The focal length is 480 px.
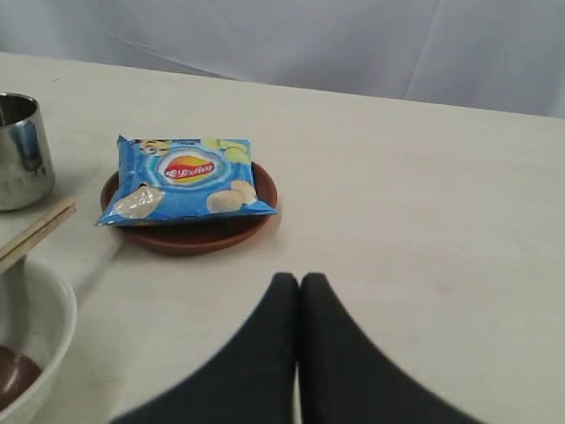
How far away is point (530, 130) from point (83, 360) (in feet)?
1.907

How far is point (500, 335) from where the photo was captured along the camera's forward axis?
0.342 meters

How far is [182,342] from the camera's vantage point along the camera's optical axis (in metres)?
0.317

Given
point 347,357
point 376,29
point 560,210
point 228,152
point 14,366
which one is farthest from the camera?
point 376,29

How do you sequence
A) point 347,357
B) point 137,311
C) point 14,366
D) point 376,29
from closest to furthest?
point 347,357, point 14,366, point 137,311, point 376,29

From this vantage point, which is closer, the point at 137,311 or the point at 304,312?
the point at 304,312

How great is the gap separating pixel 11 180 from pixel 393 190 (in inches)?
13.42

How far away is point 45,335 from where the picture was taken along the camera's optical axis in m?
0.293

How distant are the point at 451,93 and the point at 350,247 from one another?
58.7 centimetres

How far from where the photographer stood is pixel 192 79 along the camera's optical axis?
0.673m

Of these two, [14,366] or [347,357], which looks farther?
[14,366]

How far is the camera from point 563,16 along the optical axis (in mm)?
755

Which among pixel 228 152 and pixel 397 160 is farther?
pixel 397 160

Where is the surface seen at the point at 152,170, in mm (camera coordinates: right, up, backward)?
(-107, 34, -394)

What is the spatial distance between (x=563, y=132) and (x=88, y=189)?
0.579m

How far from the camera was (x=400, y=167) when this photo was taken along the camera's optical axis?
0.519m

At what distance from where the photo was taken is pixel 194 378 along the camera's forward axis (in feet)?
0.232

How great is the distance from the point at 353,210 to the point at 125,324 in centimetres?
22.3

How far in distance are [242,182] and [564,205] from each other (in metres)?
0.329

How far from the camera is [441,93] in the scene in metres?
0.877

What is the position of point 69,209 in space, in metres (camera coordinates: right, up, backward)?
(-0.141, 0.002, -0.322)

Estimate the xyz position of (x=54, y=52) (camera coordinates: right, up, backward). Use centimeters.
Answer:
(-44.2, 31.1, -92.8)

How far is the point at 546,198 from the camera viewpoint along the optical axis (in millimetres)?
491
